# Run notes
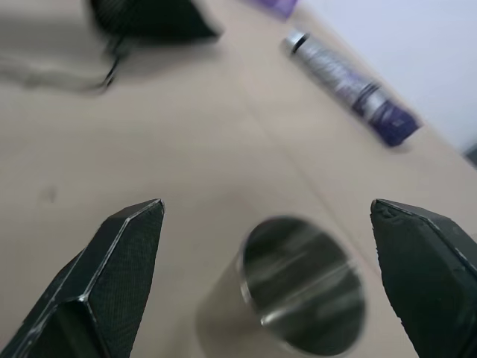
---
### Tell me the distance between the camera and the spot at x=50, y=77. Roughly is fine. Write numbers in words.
two hundred thirty-six millimetres

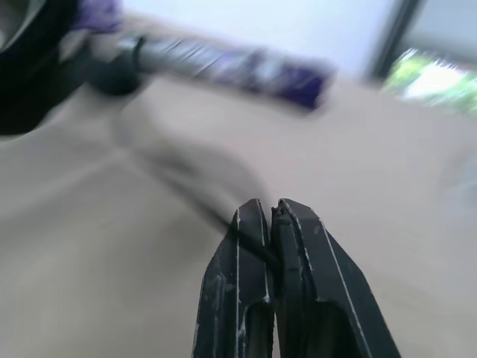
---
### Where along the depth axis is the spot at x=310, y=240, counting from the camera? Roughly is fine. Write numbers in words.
sixty-nine millimetres

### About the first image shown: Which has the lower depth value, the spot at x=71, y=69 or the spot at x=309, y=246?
the spot at x=309, y=246

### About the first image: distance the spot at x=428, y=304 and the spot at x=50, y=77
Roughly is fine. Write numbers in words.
two hundred seventy-nine millimetres

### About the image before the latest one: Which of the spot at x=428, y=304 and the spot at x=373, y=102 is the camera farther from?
the spot at x=373, y=102

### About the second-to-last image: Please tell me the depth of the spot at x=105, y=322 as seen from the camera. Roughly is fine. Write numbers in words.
sixty-two millimetres

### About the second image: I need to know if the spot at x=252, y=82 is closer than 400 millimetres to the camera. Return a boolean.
true

